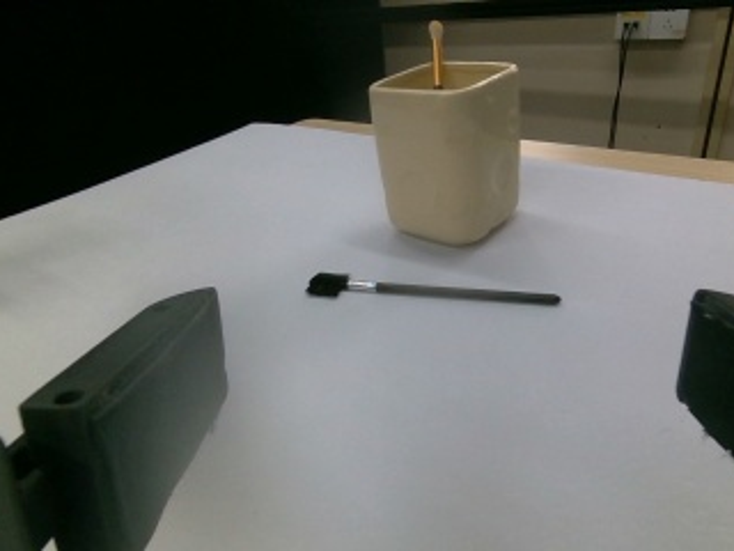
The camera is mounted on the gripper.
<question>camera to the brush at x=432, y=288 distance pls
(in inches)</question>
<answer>Roughly 12.3in.</answer>
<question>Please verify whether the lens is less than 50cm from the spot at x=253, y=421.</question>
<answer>Yes</answer>
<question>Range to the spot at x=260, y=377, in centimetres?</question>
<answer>Around 27.4cm.</answer>
